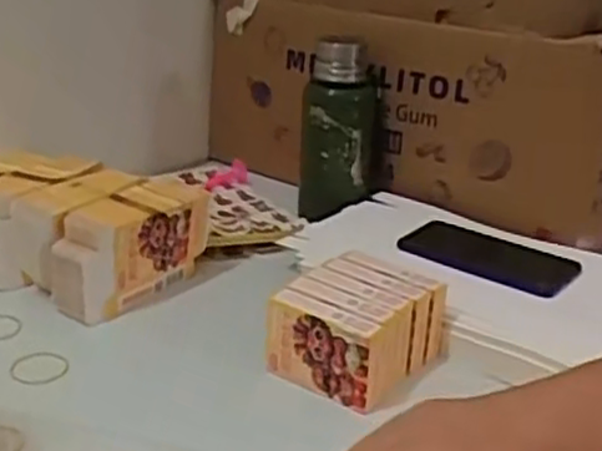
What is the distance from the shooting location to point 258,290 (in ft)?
2.763

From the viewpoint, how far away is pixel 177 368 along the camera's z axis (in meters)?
0.713

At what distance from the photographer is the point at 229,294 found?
32.33 inches

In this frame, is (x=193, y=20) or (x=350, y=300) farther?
(x=193, y=20)

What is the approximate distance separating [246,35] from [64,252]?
0.469m

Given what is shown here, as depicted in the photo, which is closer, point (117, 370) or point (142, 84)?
point (117, 370)

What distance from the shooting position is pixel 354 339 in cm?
60.8

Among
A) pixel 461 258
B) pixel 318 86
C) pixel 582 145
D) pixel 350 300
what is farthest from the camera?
pixel 582 145

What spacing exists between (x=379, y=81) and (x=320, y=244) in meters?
0.231

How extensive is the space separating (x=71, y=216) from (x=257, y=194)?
1.233ft

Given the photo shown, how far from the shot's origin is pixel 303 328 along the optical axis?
2.072 ft

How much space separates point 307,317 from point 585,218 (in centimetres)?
77.3

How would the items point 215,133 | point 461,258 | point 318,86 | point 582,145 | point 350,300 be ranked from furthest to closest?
1. point 215,133
2. point 582,145
3. point 318,86
4. point 461,258
5. point 350,300

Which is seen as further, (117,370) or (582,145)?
(582,145)

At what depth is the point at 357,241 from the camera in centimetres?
86.5

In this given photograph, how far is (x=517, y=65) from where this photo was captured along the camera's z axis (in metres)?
0.923

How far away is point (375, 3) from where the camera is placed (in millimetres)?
1044

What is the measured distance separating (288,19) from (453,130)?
0.783 ft

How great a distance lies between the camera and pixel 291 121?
112.1 cm

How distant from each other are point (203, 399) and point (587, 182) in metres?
0.706

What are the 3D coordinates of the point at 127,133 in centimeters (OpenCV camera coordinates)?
(-25.2, -13.3, 123.4)

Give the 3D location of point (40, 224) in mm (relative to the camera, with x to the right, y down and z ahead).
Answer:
(-224, -1, 727)

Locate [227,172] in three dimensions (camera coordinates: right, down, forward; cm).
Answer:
(-9.7, -7.0, 112.6)
